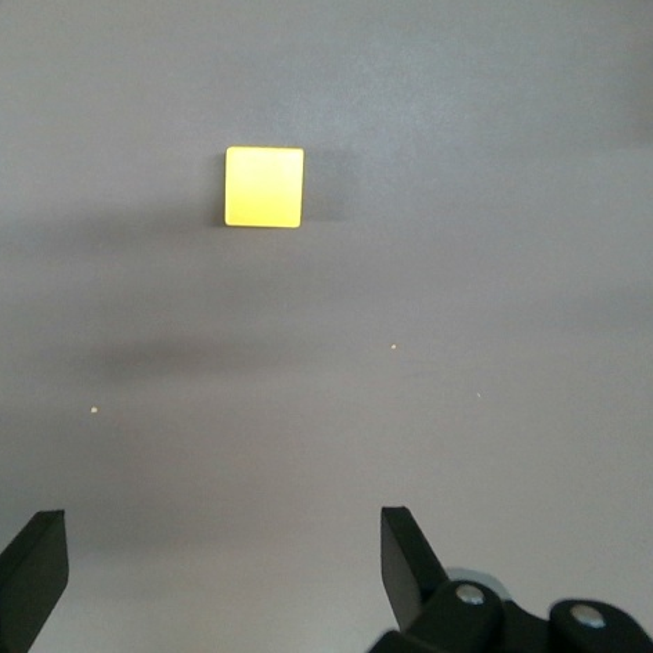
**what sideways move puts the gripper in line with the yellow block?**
0.6 in to the right

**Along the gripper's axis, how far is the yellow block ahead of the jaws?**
7.7 in

